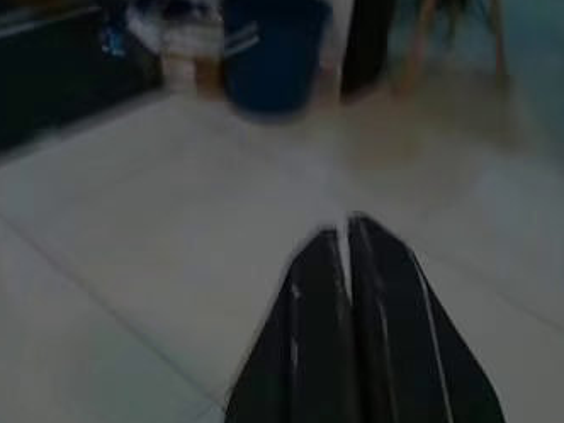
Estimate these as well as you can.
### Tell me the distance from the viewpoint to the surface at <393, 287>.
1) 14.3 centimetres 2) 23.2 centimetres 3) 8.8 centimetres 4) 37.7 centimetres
3

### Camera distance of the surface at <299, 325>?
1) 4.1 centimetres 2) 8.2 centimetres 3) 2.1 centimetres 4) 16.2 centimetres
2

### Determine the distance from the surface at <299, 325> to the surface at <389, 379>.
1.3 centimetres

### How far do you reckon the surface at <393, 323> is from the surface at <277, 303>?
2.1 centimetres

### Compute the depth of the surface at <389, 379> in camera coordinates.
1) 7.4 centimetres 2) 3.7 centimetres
1

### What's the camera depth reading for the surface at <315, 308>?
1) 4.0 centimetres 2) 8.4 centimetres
2

